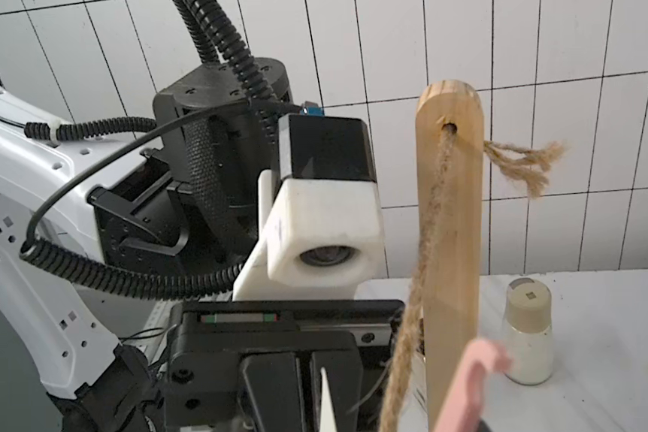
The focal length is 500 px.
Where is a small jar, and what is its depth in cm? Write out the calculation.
Location: (530, 298)
Edge pixels: (525, 277), (530, 383)
Size in the image = √((530 − 525)² + (383 − 277)²) = 106 px
Physical size ≈ 12.3 cm
Distance from the camera = focal length × physical size ÷ size in the image = 500 × 12.3 ÷ 106 = 58.0 cm
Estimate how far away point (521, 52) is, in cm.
63.0
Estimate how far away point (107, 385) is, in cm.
51.7
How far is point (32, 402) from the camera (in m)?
0.675
